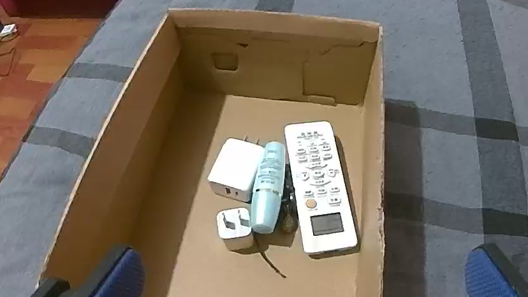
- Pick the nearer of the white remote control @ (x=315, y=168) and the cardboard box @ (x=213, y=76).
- the white remote control
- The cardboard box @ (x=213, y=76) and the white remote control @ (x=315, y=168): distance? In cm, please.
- 16.5 centimetres
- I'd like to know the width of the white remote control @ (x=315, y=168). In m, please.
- 0.046 metres
